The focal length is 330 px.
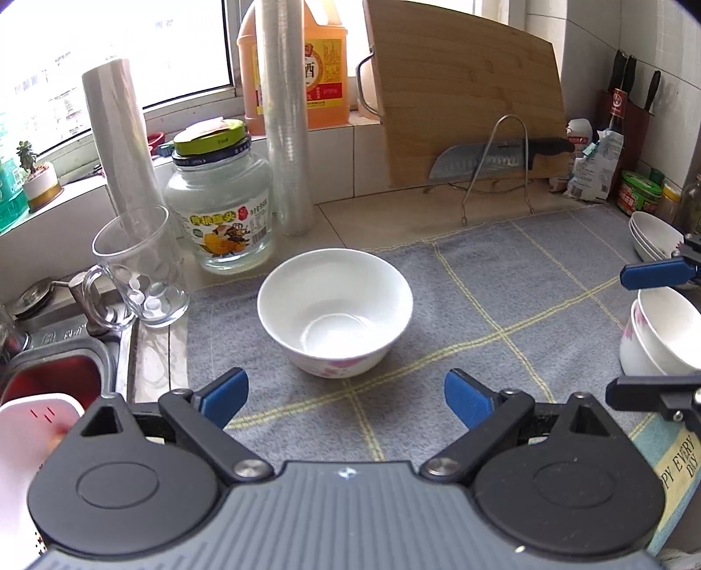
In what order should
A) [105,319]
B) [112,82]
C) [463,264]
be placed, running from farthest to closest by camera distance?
[463,264]
[105,319]
[112,82]

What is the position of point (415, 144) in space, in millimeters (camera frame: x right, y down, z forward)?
(79, -174, 345)

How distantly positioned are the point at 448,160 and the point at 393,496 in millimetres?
384

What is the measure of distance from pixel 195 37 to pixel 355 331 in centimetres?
47.8

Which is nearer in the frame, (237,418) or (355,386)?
(237,418)

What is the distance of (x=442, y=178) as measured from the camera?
36.8 centimetres

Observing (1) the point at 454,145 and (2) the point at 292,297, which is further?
(1) the point at 454,145

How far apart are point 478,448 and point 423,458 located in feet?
0.505

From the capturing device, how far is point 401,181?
1.167 ft

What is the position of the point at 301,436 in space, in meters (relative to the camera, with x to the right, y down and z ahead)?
(-0.031, 0.097, 0.207)

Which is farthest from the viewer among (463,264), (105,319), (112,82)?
(463,264)

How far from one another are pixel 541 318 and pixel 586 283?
0.112 metres

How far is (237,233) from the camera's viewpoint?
0.304 m

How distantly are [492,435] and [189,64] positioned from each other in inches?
21.64

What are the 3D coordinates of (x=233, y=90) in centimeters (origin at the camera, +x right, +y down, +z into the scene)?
(-16.7, -29.9, 39.2)

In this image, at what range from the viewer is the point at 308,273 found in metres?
0.266

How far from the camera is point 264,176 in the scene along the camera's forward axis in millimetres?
311

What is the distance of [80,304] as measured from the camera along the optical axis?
0.825ft

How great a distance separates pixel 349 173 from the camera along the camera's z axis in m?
0.430

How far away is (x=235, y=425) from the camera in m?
0.209

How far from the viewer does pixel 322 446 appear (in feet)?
0.665

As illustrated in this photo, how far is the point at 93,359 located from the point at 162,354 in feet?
0.304
